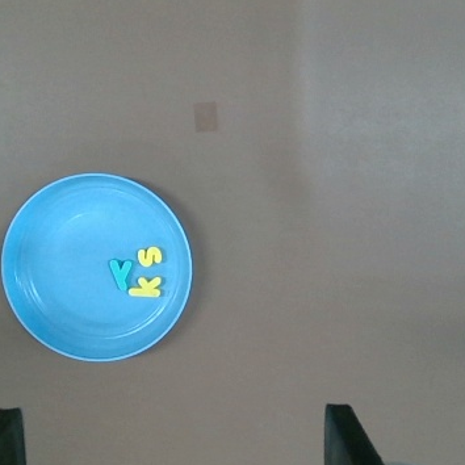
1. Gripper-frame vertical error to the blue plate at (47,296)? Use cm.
5 cm down
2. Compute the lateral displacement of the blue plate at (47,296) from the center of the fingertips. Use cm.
16 cm to the left
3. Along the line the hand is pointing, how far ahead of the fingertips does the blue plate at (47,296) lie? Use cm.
38 cm
